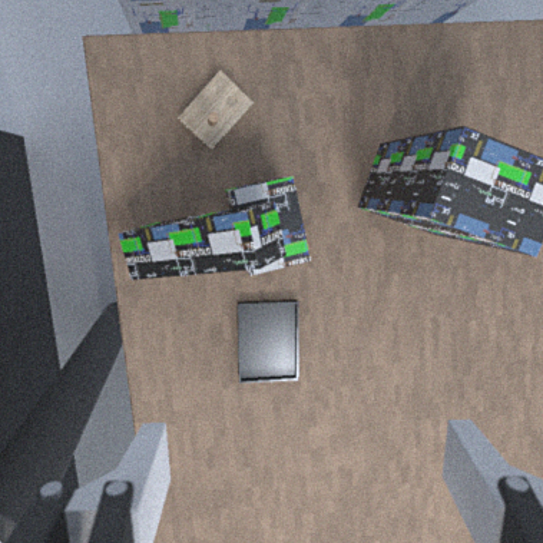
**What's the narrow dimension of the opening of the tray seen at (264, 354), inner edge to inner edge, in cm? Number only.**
6.3

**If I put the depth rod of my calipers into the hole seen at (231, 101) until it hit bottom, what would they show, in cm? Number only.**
0.5

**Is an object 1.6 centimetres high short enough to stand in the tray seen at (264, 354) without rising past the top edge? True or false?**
false

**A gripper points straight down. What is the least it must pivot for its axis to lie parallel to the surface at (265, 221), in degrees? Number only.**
42

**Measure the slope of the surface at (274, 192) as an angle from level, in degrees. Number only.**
0

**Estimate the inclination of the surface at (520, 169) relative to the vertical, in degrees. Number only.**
90

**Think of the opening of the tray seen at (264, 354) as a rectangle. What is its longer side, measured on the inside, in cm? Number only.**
8.6

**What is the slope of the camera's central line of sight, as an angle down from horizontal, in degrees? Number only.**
77

